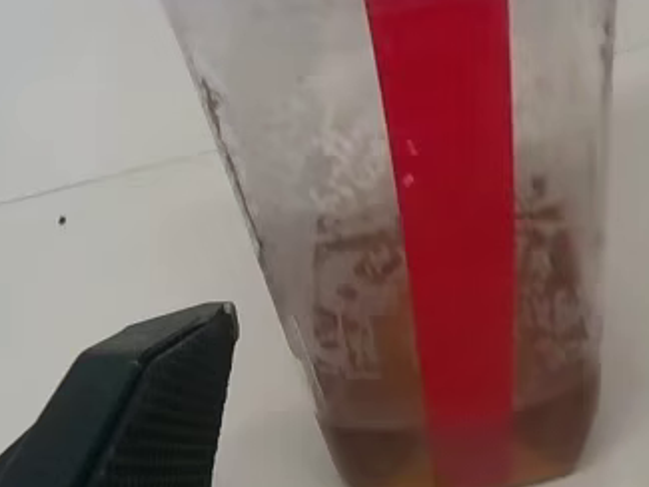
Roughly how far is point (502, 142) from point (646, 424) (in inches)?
2.61

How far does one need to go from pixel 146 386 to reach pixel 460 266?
3.9 cm

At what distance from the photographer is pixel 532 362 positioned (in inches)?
4.20

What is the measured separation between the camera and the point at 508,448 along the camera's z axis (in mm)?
116

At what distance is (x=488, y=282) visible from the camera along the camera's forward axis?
0.316ft

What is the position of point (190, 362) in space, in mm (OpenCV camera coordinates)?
(-15, 13, 91)

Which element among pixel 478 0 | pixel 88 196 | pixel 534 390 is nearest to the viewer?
pixel 478 0

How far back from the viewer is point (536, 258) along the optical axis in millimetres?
96

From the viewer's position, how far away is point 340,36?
0.079 meters

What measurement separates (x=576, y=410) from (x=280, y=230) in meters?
0.056

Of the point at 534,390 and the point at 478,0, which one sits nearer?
the point at 478,0

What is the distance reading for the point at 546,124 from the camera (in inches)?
3.37

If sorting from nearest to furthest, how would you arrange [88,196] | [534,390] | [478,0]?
[478,0] < [534,390] < [88,196]

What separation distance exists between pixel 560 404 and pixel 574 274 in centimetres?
2.4

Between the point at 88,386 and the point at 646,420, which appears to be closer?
the point at 88,386

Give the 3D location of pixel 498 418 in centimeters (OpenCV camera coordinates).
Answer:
(2.5, 2.5, 11.2)

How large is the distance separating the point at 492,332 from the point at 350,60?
41 millimetres

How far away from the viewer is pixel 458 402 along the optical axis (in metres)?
0.109

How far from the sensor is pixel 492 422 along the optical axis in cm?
11.2

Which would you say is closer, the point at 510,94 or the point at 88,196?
the point at 510,94

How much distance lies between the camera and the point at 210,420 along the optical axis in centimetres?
9.8

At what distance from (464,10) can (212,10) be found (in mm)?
26

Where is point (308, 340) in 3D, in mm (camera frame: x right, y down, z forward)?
(-2, 13, 108)
